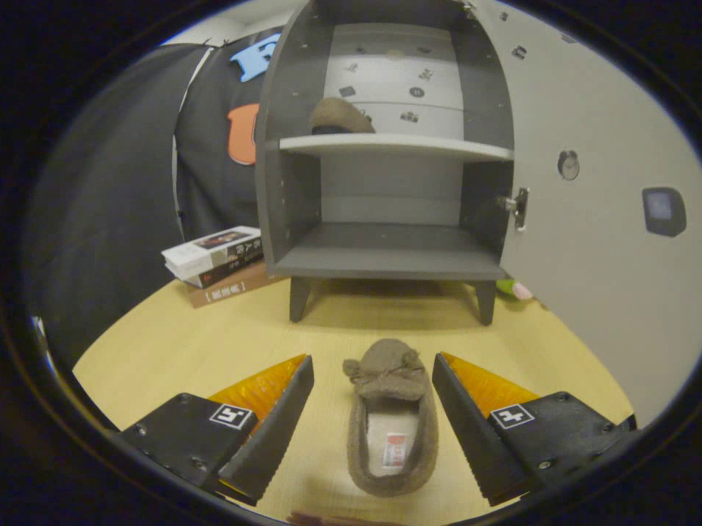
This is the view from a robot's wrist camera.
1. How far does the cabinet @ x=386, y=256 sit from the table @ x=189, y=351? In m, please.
0.363
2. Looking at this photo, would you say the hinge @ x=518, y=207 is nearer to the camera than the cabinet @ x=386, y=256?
yes
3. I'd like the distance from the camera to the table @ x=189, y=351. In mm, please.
296
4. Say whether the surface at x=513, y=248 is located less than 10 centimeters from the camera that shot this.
no
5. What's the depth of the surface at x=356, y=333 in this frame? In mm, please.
352
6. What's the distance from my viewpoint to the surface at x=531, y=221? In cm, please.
22.2
